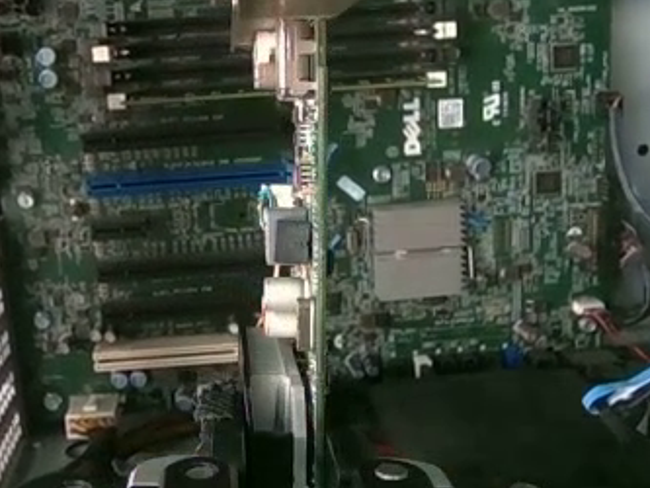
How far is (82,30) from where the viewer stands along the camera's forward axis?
0.33 metres

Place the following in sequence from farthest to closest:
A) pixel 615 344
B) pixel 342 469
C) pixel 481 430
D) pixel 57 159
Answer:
pixel 615 344 → pixel 57 159 → pixel 481 430 → pixel 342 469

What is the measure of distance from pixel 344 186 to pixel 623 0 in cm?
16.1

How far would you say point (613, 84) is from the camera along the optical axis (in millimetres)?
385

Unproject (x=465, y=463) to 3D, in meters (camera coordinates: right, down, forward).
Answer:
(0.051, 0.080, 0.296)

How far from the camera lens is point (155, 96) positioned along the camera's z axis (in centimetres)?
33.0

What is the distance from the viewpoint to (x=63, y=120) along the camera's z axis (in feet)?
1.10

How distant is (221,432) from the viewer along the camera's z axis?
130 mm

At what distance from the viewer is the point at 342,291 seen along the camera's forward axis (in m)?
0.38

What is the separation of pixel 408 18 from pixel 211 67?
0.296ft

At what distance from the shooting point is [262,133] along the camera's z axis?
13.52 inches

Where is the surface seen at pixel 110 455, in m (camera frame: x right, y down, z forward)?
(-0.091, 0.090, 0.324)

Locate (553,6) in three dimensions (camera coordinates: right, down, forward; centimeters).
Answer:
(10.3, -10.8, 35.4)

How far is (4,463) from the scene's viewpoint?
32.7 centimetres

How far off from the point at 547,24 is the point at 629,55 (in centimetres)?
5.3

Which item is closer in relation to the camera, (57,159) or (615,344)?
(57,159)

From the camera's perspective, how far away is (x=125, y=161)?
343 mm

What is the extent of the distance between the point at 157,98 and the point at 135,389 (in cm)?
14.8

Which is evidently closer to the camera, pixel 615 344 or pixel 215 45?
pixel 215 45

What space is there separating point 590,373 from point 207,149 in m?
0.20

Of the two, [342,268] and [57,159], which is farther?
[342,268]

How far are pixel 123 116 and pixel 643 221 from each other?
0.26 m

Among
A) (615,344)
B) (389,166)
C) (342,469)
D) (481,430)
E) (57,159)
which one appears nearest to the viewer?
(342,469)
